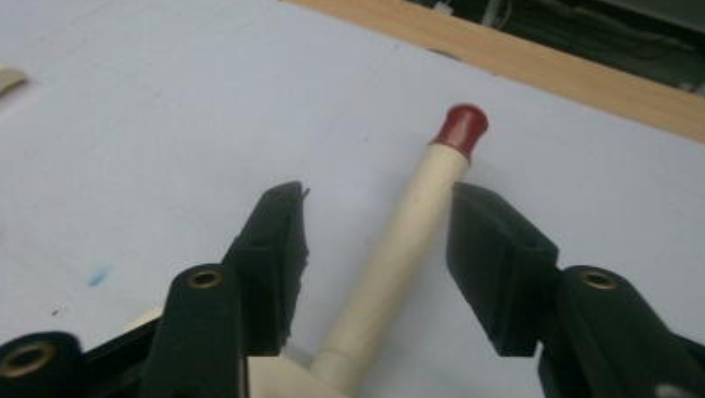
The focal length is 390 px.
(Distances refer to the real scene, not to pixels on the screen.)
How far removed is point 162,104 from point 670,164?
34.3 centimetres

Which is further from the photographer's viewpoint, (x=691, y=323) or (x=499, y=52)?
(x=499, y=52)

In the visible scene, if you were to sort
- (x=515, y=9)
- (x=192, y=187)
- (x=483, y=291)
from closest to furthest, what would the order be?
1. (x=483, y=291)
2. (x=192, y=187)
3. (x=515, y=9)

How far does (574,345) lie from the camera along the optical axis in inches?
2.41

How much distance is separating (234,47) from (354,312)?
0.238 m

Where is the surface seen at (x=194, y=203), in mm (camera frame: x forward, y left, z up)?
(220, 90, -3)

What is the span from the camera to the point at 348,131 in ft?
0.855

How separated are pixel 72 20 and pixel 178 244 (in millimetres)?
247

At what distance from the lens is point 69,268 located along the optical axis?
19.2cm

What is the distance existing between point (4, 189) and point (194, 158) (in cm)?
10.5

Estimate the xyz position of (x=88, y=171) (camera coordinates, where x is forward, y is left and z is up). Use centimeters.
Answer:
(22.8, 15.7, 1.6)

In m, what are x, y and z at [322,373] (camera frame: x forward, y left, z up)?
(0.147, 0.012, -0.067)

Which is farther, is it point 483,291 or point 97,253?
point 97,253

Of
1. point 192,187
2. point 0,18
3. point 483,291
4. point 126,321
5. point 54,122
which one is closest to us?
point 483,291

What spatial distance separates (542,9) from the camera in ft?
5.360

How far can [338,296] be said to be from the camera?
0.194 meters

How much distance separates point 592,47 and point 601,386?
186.4 cm

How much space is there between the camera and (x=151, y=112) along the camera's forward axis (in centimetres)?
26.0

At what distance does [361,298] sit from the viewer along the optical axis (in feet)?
0.567

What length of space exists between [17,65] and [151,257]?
0.206 meters

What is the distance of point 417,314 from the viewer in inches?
7.52

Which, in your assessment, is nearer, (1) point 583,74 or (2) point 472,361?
(2) point 472,361

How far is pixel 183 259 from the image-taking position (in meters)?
0.200
